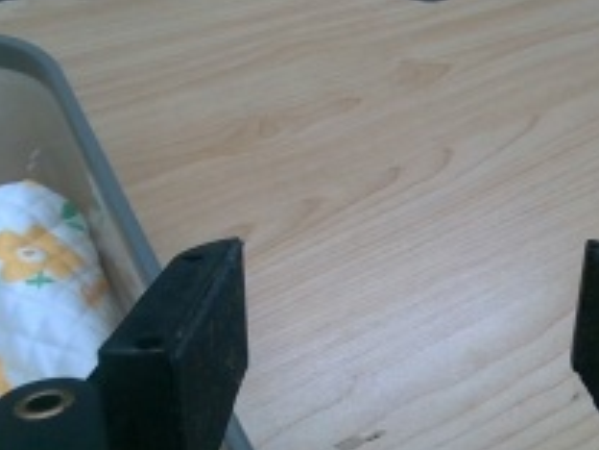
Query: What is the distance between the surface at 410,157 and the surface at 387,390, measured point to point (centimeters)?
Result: 13.4
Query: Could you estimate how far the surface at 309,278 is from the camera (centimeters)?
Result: 27.6
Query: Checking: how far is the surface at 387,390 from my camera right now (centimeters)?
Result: 24.2
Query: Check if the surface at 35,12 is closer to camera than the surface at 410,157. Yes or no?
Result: no
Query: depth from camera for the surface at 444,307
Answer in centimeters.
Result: 26.7
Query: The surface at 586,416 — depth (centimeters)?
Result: 23.5
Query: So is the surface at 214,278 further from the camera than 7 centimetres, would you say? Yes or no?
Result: yes
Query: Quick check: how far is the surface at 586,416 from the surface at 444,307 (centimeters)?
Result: 7.1
